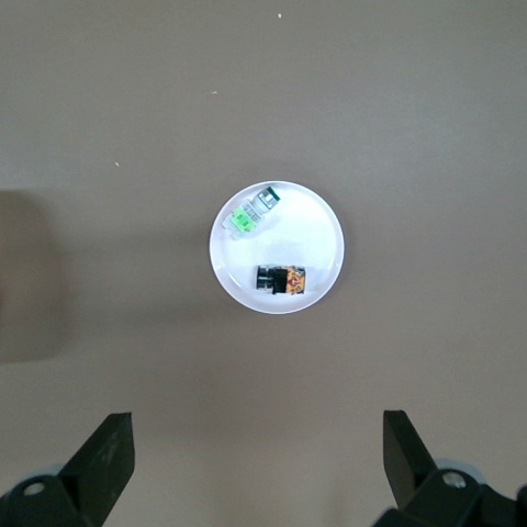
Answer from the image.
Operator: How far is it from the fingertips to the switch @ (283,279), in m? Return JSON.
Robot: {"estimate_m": 0.428}
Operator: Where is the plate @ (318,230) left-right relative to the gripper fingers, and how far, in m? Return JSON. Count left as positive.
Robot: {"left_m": -0.061}
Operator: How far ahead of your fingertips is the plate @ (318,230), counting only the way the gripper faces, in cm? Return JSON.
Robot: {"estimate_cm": 43.8}
